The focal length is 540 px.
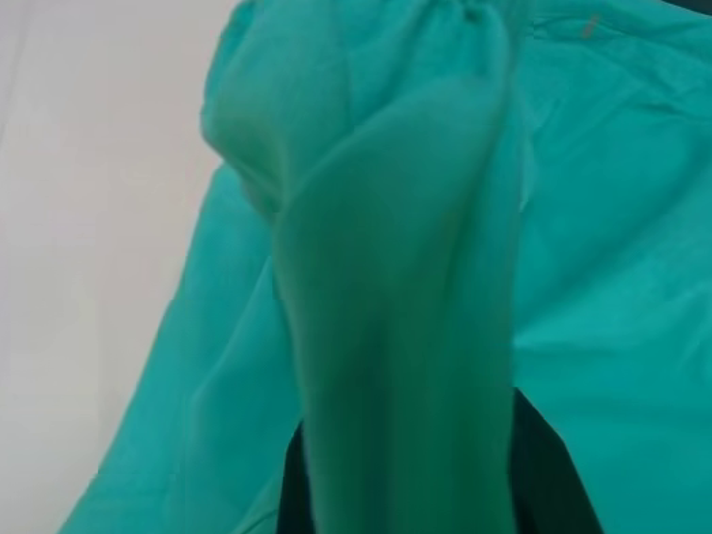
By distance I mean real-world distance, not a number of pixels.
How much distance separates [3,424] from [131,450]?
0.300 feet

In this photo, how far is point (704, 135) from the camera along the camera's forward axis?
0.177 meters

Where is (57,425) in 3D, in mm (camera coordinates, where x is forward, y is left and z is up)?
(215, 122, -65)

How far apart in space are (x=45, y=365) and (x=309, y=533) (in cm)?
21.3

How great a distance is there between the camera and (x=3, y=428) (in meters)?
0.222

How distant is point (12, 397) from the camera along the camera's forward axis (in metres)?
0.228

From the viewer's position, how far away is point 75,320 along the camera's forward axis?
24.0cm

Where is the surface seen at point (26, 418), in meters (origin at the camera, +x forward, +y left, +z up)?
(0.221, 0.138, -0.064)

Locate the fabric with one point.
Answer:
[387, 293]

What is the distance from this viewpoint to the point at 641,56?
0.189m

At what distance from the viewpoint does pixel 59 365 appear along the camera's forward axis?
0.230 meters

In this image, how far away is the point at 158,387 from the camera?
0.182 m

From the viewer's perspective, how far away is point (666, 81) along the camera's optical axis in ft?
0.610
